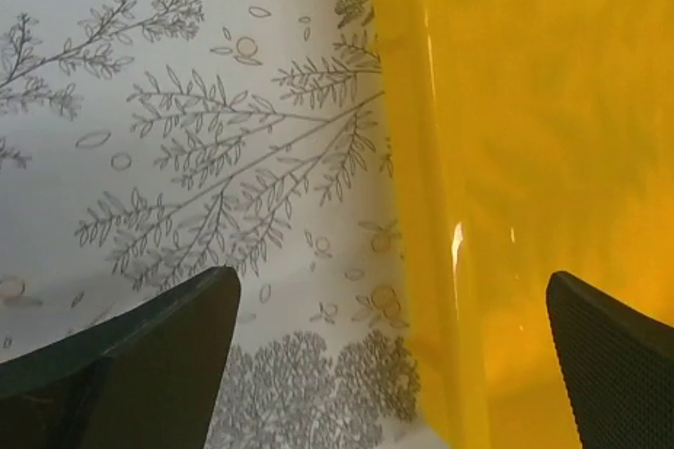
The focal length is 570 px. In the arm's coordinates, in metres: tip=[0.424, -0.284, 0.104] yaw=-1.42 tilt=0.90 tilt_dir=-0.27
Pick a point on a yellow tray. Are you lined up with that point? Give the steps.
Yellow tray: at (616, 34)
Going straight down, the gripper lands at: (288, 241)
Gap right in the picture: about 0.173 m
Gap up in the picture: about 0.098 m
Picture right, in the arm's axes = (cos(yaw), sin(yaw)) = (cos(-1.42), sin(-1.42)) = (0.150, -0.989)
Picture up, in the arm's axes = (-sin(yaw), cos(yaw)) = (0.989, 0.150)
Move = gap right * picture right + gap up * picture up = 0.173 * (0.150, -0.989) + 0.098 * (0.989, 0.150) = (0.123, -0.156) m
Target = tip + move = (0.424, -0.284) + (0.123, -0.156) = (0.547, -0.440) m
Length of the move = sqrt(0.123^2 + (-0.156)^2) = 0.199 m
Lined up (within 0.02 m)? 0.199 >= 0.02, so no
